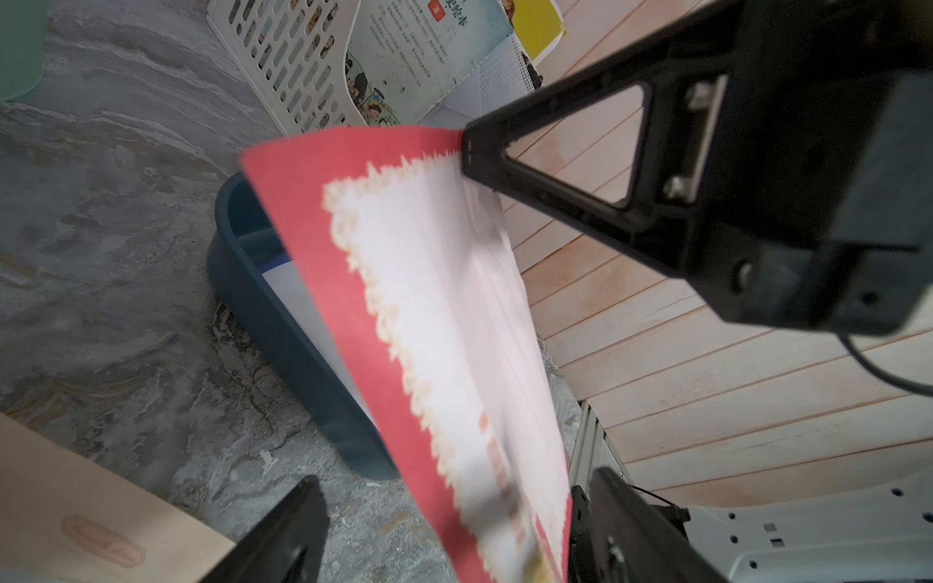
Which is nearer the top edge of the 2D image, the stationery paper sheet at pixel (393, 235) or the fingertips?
The stationery paper sheet at pixel (393, 235)

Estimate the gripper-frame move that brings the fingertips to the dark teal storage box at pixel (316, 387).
Left by 92 mm, down by 56 mm and forward by 102 mm

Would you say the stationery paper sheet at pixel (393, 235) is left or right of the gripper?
Left

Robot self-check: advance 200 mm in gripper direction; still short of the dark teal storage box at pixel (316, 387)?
No

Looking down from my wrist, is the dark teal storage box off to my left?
Yes

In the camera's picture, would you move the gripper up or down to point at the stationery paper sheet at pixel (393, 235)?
Up

